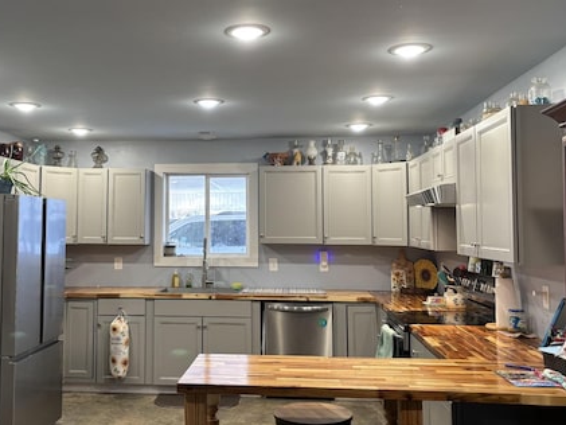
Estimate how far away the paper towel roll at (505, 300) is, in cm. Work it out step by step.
Edge pixels: (507, 277), (507, 329)
Actual span ≈ 30.9 cm
Apparent span = 329 - 277 = 52 px
Focal length ≈ 600 px
Distance from the camera = focal length * actual span / apparent span = 600 * 30.9 / 52 = 356.5 cm
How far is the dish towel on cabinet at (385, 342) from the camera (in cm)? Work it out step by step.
Edge pixels: (387, 323), (382, 357)
Actual span ≈ 22.9 cm
Apparent span = sqrt((387 - 382)^2 + (357 - 323)^2) = 34 px
Distance from the camera = focal length * actual span / apparent span = 600 * 22.9 / 34 = 404.1 cm
